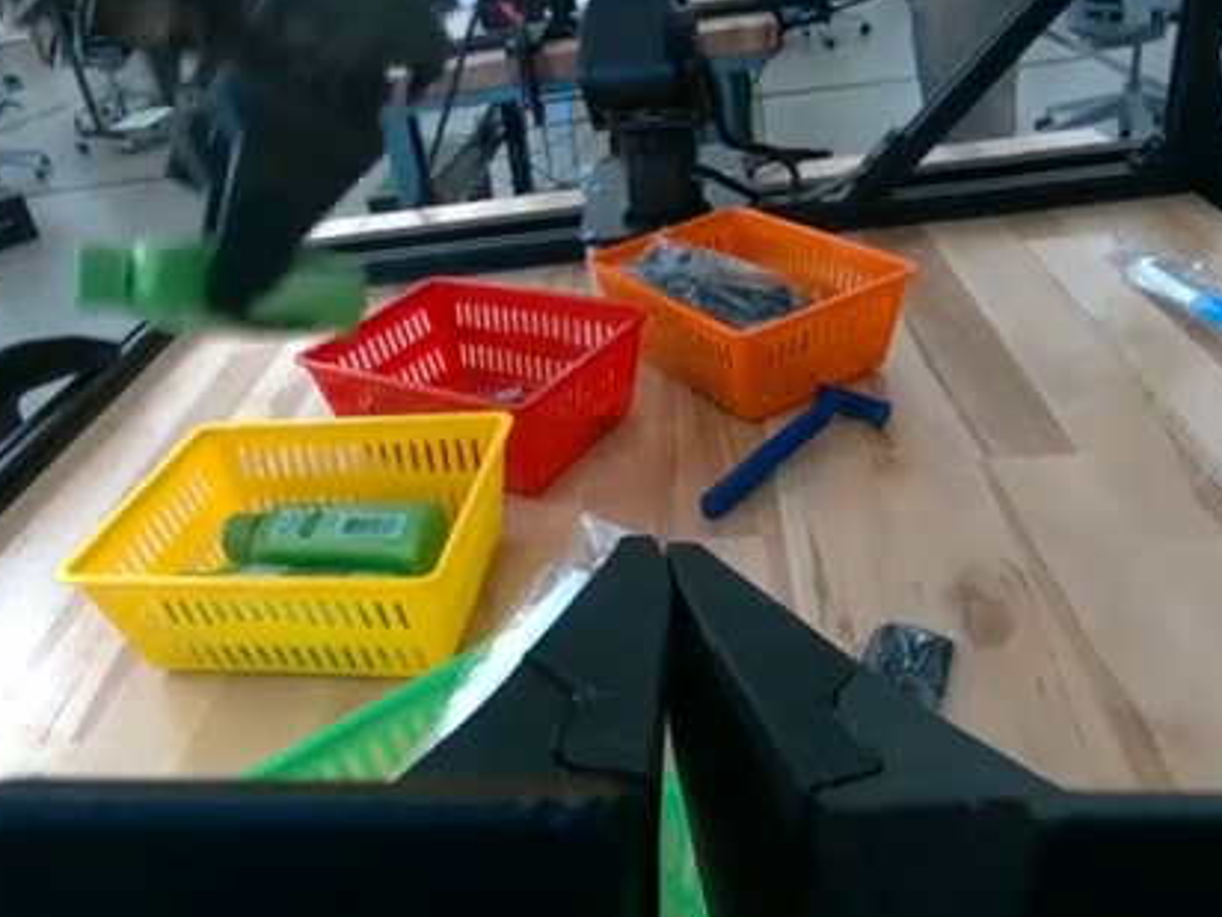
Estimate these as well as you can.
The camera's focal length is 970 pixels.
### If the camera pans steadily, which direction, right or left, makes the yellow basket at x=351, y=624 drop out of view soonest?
Right

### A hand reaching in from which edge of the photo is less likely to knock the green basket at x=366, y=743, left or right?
Right

